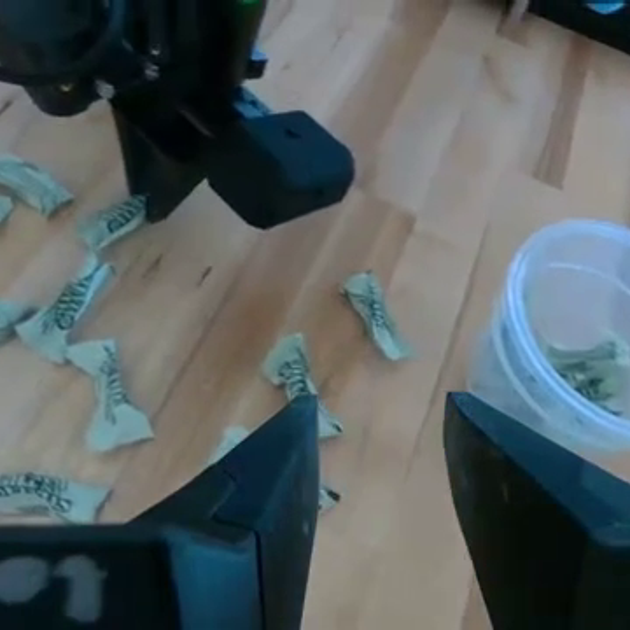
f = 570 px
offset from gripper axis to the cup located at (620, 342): 4.8 in to the right / 1.8 in down
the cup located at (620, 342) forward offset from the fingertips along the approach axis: 5.9 in
